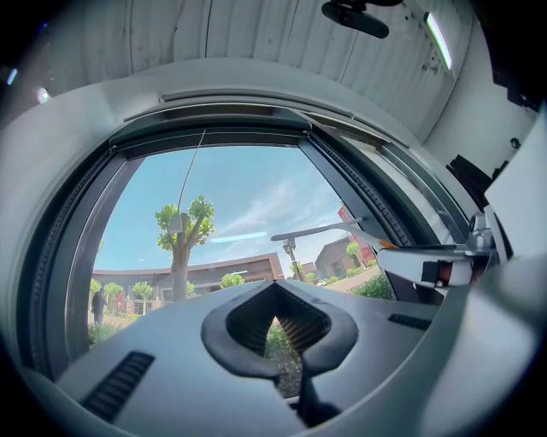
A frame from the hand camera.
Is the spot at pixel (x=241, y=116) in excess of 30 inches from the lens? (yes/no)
no

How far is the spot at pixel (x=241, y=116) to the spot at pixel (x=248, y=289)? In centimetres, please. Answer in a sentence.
The Euclidean distance from the spot at pixel (x=241, y=116) to the spot at pixel (x=248, y=289) measures 51.9 centimetres.

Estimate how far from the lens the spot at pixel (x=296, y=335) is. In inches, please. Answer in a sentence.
From the viewpoint of this photo, the spot at pixel (x=296, y=335) is 2.9 inches away.

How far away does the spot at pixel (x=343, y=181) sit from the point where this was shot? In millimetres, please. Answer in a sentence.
The z-distance from the camera to the spot at pixel (x=343, y=181) is 340 millimetres.

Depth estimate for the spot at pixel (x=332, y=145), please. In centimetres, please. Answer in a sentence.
The z-distance from the camera to the spot at pixel (x=332, y=145) is 39.1 centimetres.

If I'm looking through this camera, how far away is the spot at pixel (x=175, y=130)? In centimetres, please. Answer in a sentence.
Measured from the camera, the spot at pixel (x=175, y=130) is 32.4 centimetres away.

